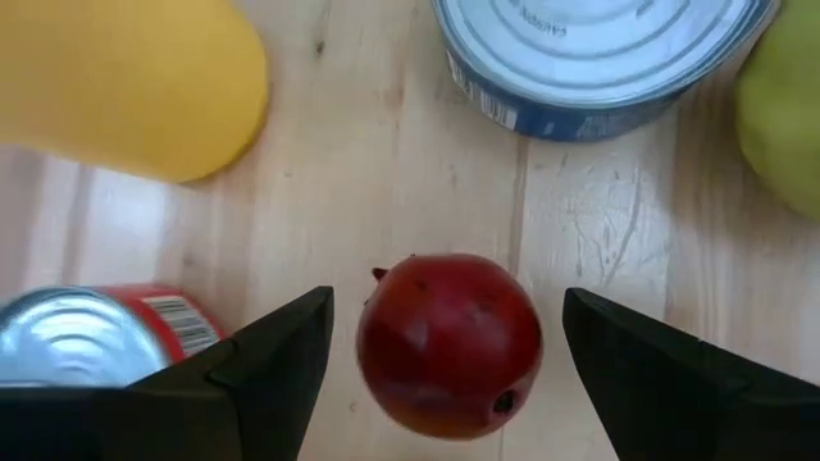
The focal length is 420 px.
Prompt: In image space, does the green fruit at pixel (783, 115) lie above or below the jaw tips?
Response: The green fruit at pixel (783, 115) appears above the jaw tips in the camera image.

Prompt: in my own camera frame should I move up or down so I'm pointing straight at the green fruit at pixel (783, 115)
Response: It's up.

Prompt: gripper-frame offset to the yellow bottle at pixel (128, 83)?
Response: Move 0.081 metres left, 0.054 metres up and 0.013 metres forward.

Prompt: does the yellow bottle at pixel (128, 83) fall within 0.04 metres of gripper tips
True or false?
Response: false

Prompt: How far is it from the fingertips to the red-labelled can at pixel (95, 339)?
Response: Around 0.110 metres, I'd say.

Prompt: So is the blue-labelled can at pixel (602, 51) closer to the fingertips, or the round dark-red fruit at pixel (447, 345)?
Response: That would be the round dark-red fruit.

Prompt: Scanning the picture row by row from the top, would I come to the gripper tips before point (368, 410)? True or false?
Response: True.

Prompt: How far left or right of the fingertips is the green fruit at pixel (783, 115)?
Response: Best guess: 0.070 metres right.

